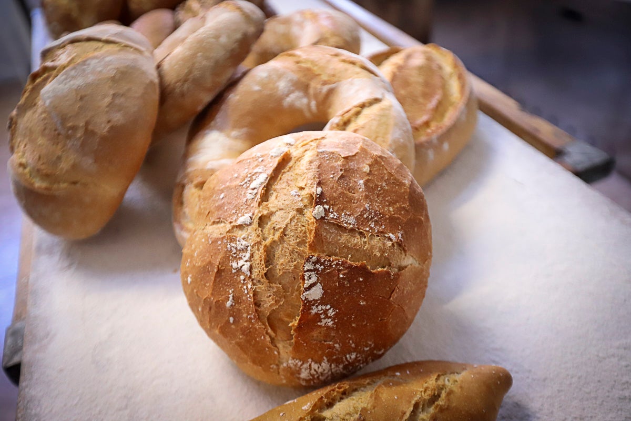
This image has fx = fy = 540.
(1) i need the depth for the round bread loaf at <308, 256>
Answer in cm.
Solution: 43.6 centimeters.
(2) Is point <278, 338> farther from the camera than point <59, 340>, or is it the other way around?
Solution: Point <59, 340>.
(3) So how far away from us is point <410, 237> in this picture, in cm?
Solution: 47.2 centimeters.
